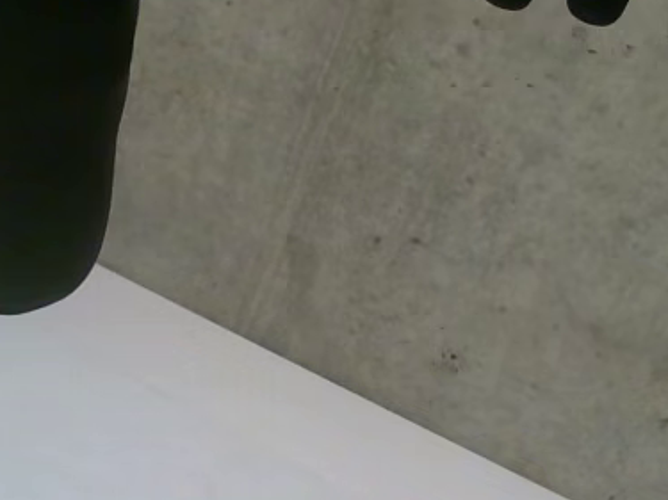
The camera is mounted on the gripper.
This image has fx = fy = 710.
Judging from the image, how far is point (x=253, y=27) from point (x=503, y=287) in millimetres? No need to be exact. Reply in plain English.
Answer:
Going straight from point (x=253, y=27) to point (x=503, y=287) covers 360 mm.
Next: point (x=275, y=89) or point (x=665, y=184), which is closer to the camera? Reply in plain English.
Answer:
Measured from the camera, the closer of point (x=275, y=89) and point (x=665, y=184) is point (x=665, y=184).
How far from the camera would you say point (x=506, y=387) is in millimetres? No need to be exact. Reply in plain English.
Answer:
Seen from the camera, point (x=506, y=387) lies at a depth of 664 mm.
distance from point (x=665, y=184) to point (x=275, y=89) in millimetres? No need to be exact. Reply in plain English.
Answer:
A string stretched from point (x=665, y=184) to point (x=275, y=89) would measure 385 mm.
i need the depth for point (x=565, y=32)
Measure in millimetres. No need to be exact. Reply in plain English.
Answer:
The camera is separated from point (x=565, y=32) by 610 mm.
